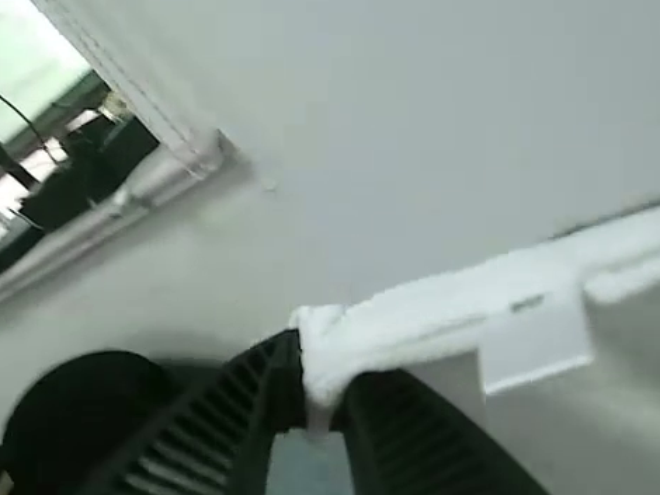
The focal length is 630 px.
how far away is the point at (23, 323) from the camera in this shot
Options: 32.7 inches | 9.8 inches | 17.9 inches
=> 32.7 inches
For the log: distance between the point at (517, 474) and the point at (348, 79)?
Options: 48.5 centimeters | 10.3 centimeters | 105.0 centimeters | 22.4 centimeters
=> 48.5 centimeters
